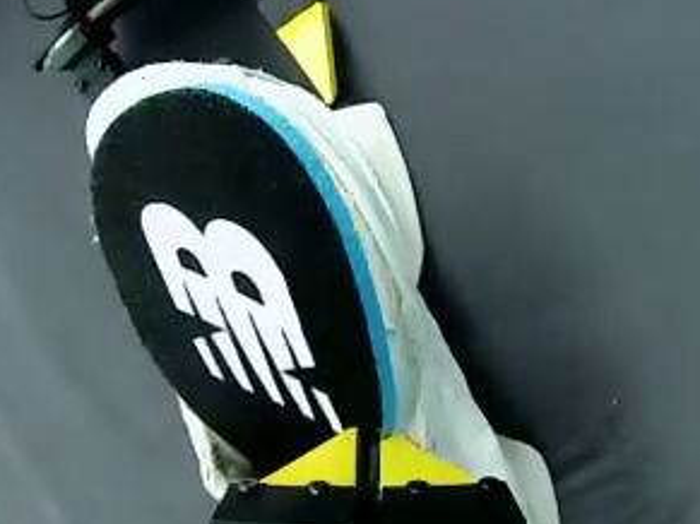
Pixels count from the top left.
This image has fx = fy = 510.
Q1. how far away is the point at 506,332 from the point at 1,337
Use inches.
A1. approx 12.4 inches

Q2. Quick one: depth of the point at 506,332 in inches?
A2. The depth is 8.3 inches.

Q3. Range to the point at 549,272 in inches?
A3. It's 8.0 inches away.

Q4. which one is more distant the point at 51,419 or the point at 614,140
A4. The point at 51,419, I'd say.

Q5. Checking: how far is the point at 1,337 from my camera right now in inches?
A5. Depth: 11.1 inches.

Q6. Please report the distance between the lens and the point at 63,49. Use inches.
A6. About 7.2 inches.

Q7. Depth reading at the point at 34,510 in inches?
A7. Roughly 11.7 inches from the viewpoint.

